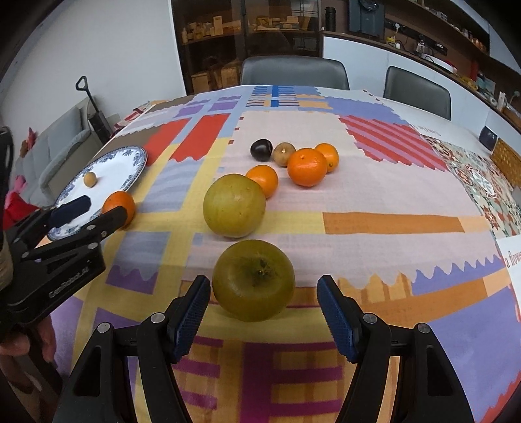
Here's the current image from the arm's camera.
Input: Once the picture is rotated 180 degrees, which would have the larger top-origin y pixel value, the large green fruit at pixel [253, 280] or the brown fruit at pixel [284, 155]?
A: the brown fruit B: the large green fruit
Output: A
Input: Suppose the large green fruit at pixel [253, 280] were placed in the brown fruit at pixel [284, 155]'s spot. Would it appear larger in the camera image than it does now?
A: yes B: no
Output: B
